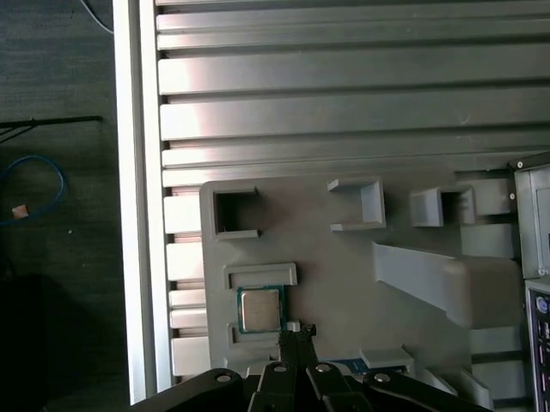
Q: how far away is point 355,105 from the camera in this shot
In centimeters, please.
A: 29.7
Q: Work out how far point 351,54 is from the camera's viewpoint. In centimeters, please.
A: 29.8
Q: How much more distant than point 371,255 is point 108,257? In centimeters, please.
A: 84.9
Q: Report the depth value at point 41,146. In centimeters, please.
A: 116.0
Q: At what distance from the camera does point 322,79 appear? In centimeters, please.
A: 29.7
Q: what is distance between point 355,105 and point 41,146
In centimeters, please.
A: 123.4
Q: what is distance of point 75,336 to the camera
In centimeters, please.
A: 112.2
